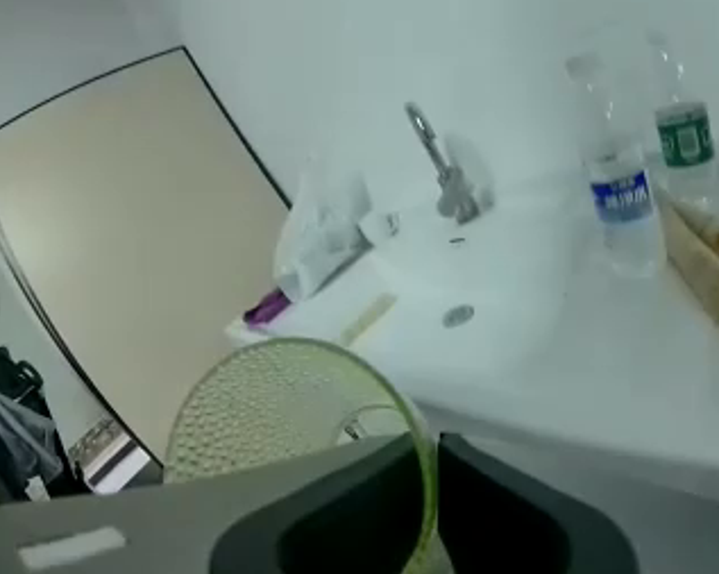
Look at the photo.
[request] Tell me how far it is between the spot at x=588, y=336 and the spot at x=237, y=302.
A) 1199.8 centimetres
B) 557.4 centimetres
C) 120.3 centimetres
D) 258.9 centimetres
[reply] C)
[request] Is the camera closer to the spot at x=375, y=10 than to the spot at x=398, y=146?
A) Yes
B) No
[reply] A)
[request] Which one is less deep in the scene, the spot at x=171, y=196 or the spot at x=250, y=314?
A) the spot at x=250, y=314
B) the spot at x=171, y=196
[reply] A)
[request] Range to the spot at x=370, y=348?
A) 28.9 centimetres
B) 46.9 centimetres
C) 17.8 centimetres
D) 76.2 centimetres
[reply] D)
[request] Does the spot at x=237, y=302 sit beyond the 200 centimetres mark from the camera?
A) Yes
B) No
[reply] B)
